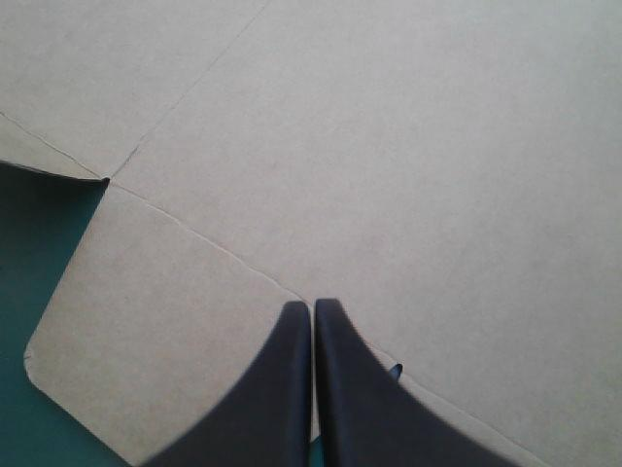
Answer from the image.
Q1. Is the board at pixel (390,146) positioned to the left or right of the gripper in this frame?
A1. Right

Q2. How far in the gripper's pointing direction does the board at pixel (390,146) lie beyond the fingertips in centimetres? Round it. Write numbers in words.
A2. Seventeen centimetres

